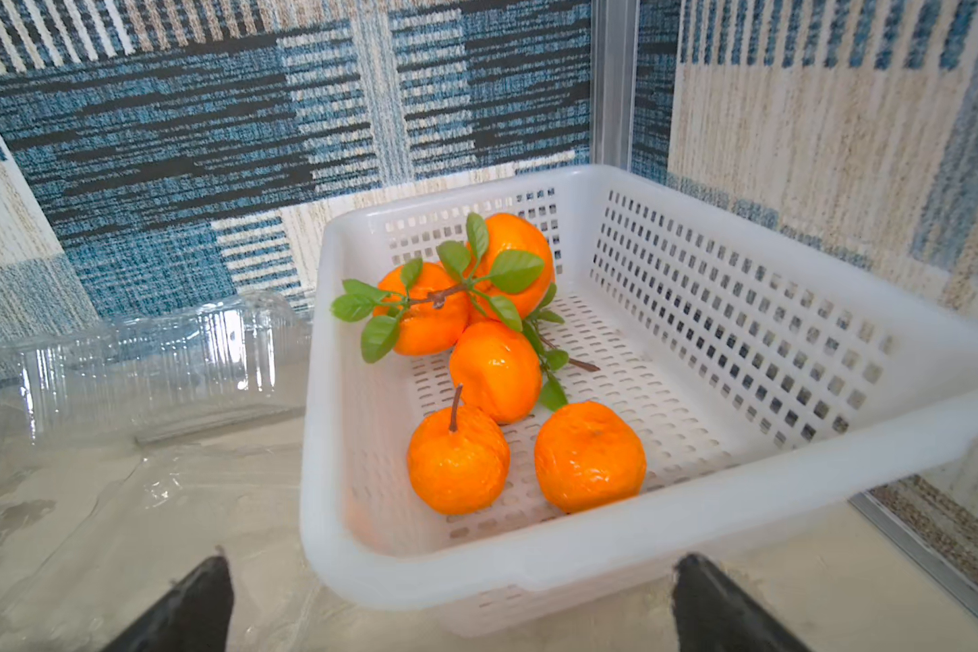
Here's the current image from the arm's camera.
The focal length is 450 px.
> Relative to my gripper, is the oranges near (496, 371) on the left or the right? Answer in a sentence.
From the hand's current position, the oranges near (496, 371) is to the right.
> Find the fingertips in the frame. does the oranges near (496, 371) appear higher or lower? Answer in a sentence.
The oranges near (496, 371) is higher in the frame.
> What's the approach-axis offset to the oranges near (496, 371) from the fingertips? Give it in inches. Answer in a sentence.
In the gripper's forward direction, the gap from the tips to the oranges near (496, 371) measures 6.8 in.
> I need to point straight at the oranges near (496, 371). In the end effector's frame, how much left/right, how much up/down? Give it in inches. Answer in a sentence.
To line the gripper up with the oranges near (496, 371) in its own frame, it should move 0.9 in to the right and 2.2 in down.
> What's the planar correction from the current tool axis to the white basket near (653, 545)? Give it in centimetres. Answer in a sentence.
The alignment correction needed for the white basket near (653, 545) in the gripper's own frame is 5.6 cm to the right and 2.1 cm down.
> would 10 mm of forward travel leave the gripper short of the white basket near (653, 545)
yes
